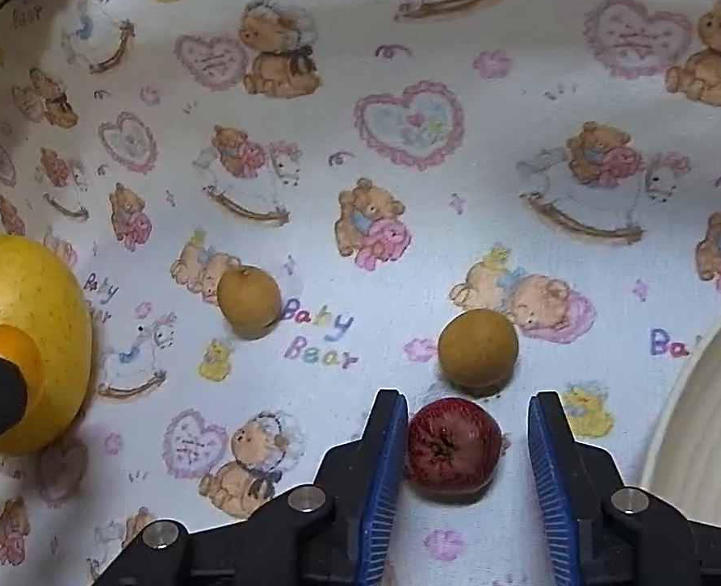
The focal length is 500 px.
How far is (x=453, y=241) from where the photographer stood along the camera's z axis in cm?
17.5

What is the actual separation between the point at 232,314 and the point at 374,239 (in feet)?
0.197

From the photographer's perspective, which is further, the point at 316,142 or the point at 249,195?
the point at 249,195

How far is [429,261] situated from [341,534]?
118 millimetres

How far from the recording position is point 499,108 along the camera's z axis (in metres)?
0.136

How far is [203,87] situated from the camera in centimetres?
16.4

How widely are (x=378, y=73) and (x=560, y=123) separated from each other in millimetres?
57

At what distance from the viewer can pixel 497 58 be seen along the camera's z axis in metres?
0.122

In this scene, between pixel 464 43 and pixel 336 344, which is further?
pixel 336 344

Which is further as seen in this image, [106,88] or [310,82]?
[106,88]

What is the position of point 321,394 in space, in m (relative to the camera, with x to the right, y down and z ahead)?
(-0.014, 0.034, 0.166)

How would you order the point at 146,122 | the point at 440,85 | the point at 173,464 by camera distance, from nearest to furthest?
the point at 440,85 → the point at 173,464 → the point at 146,122

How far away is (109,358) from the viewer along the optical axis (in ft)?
0.675

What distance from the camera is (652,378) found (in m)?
0.133

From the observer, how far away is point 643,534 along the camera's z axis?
0.203 feet

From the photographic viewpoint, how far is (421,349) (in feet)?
0.543

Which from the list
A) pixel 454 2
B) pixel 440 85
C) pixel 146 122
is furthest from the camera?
pixel 146 122

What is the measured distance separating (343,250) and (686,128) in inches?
5.11

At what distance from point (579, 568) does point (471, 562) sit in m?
0.064

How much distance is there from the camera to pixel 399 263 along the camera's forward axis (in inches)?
7.23

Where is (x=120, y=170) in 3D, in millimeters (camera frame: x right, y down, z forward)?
(-120, -57, 218)

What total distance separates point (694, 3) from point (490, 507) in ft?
0.481

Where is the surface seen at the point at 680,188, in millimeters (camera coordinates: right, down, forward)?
(100, -34, 132)
